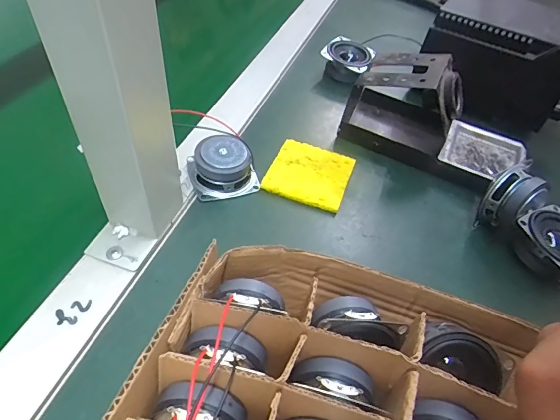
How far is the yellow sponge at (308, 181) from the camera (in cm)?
33.8
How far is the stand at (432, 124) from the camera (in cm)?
35.2
